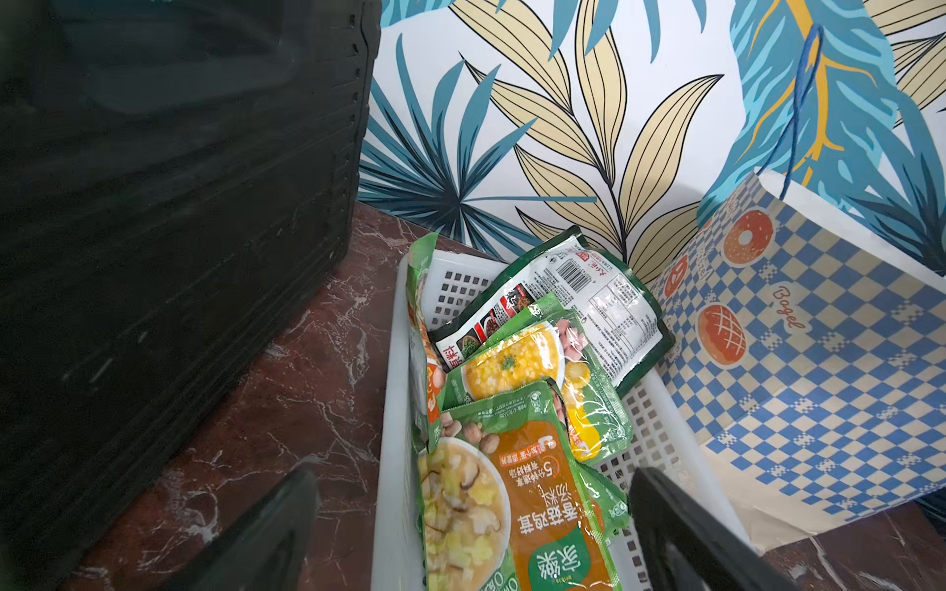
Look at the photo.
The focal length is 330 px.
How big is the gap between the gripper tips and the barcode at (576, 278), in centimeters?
The fingertips are 27.6 centimetres from the barcode at (576, 278).
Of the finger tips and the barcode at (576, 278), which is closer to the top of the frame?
The barcode at (576, 278) is nearer the top of the frame than the finger tips.
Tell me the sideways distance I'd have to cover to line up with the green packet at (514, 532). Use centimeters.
From here, 3.0 centimetres to the right.
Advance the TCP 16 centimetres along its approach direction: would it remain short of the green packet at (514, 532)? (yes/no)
No
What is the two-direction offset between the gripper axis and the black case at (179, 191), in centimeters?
To line the gripper up with the black case at (179, 191) in its own frame, it should move 13.6 centimetres to the left and 5.8 centimetres up.
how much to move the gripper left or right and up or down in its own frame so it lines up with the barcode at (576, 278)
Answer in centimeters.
The alignment correction needed for the barcode at (576, 278) in the gripper's frame is 10.8 centimetres to the right and 5.2 centimetres down.
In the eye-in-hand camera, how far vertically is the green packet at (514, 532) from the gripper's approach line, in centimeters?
15.9 centimetres down.
